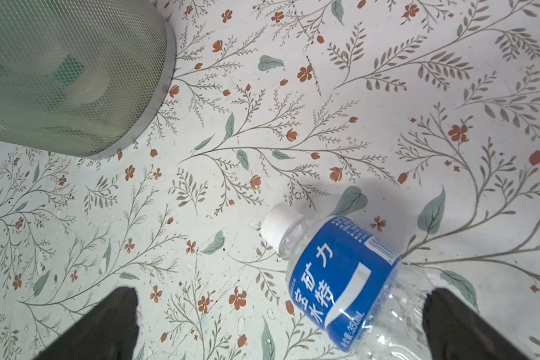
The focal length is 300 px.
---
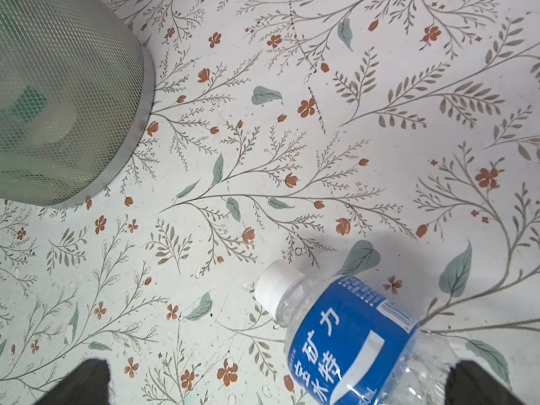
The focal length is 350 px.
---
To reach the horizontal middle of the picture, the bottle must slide left.
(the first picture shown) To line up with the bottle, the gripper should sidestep right.
